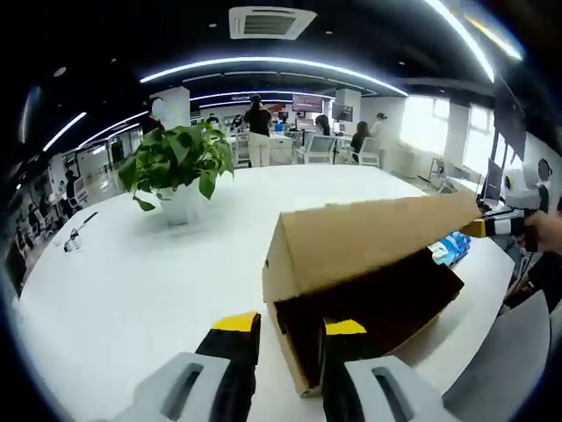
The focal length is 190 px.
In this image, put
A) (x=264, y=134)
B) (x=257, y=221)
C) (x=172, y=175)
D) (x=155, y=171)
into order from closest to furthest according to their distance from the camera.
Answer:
(x=155, y=171)
(x=172, y=175)
(x=257, y=221)
(x=264, y=134)

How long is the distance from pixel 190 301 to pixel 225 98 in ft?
22.275

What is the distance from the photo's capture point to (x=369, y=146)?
267.7cm

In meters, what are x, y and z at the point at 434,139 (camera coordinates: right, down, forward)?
(3.600, -2.227, 3.156)

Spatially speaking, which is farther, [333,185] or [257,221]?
[333,185]

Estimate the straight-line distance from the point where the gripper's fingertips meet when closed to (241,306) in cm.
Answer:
19.5

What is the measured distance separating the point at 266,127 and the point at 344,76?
337.2 centimetres

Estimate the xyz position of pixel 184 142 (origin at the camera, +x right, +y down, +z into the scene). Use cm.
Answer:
(-24.8, -20.2, 35.2)

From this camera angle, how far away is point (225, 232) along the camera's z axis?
46.5cm

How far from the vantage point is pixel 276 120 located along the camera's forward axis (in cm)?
543.6

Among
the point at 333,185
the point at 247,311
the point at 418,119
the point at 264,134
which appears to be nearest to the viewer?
the point at 247,311

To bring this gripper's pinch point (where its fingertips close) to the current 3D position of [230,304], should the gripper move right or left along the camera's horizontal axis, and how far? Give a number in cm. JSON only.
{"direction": "left", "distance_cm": 9.8}

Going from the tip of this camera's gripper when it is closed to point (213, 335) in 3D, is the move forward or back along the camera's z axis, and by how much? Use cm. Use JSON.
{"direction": "back", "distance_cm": 4.6}

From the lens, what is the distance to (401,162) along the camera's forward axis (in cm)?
378.1

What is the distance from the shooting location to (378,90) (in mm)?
4006

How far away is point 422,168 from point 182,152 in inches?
201.04

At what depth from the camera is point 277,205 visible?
0.604 meters

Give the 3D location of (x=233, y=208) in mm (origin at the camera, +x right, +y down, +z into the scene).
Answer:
(-185, -65, 582)

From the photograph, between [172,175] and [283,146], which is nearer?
[172,175]

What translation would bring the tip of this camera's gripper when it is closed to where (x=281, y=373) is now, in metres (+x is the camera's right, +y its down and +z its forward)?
(-0.009, 0.141, 0.066)

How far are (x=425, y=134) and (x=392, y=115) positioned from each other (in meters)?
1.218

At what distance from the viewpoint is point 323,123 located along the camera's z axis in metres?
2.258

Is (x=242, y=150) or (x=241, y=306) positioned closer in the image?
(x=241, y=306)

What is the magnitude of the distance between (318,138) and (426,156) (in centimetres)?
329.1

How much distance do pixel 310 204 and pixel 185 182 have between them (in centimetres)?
39.6

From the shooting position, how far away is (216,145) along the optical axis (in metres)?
0.456

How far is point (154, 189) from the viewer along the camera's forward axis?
0.371 m
